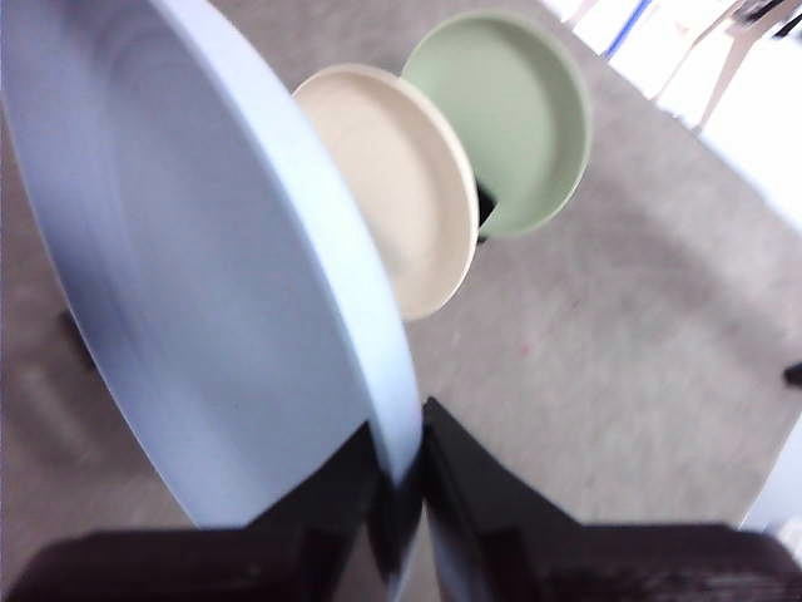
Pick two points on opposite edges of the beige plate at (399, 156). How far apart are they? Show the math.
Physical span ≈ 17.2 cm
Edges: (350, 64), (458, 284)
Span in pixels = √((458 − 350)² + (284 − 64)²) = 245 px
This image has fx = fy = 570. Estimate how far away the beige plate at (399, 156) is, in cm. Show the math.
Distance = focal length × physical span ÷ span in pixels = 570 × 17.2 ÷ 245 = 40.0 cm
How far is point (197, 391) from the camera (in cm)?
22.1
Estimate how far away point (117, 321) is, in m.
0.231
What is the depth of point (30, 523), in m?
0.385
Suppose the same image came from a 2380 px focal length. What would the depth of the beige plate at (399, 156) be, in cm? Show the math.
Distance = focal length × physical span ÷ span in pixels = 2380 × 17.2 ÷ 245 = 167.1 cm
